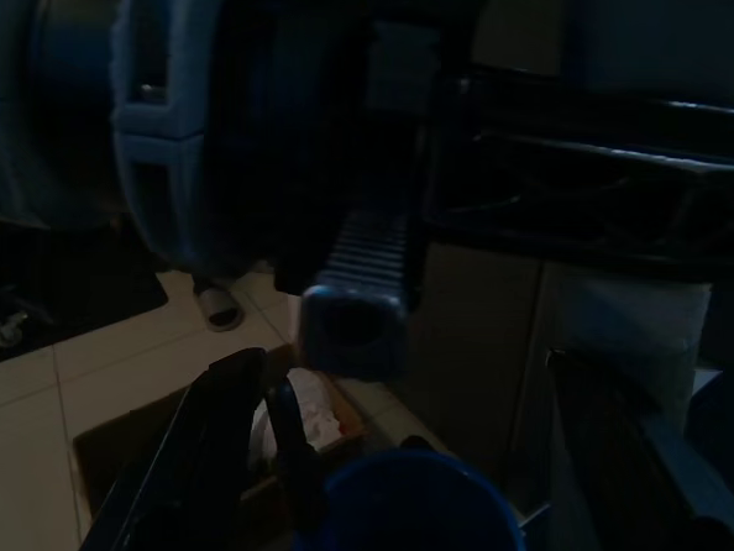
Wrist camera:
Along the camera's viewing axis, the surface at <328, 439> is 89.5 centimeters out.
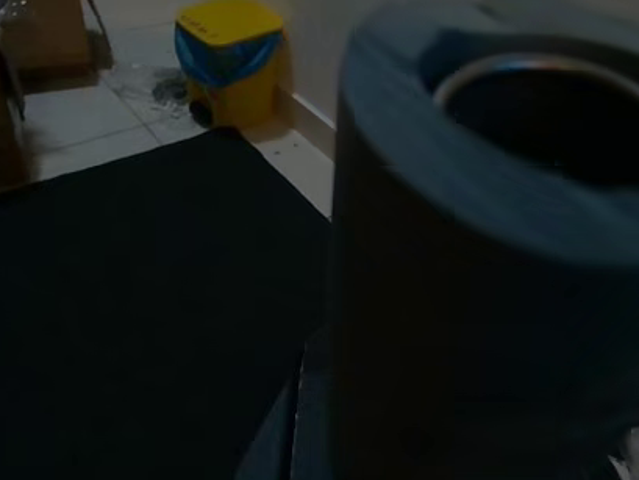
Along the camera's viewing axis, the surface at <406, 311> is 6.3 centimeters out.
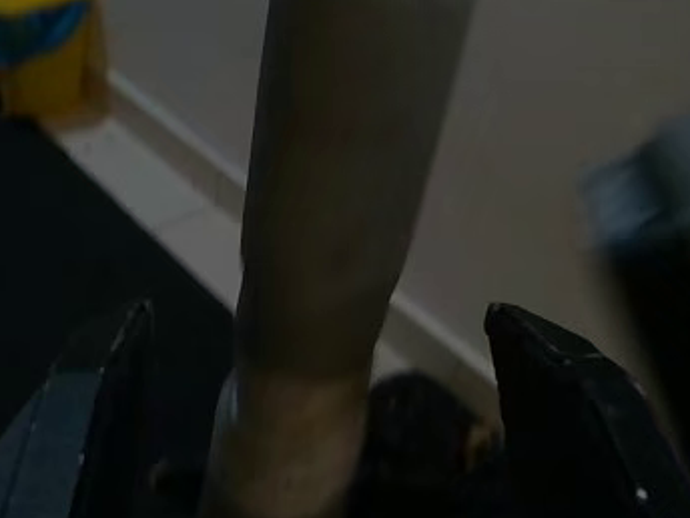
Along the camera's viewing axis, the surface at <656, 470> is 7.9 centimeters out.
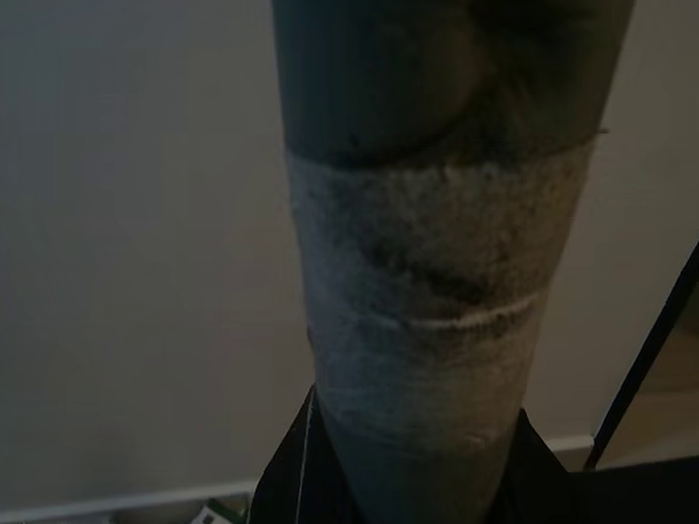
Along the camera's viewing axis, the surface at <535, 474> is 6.9 centimeters out.
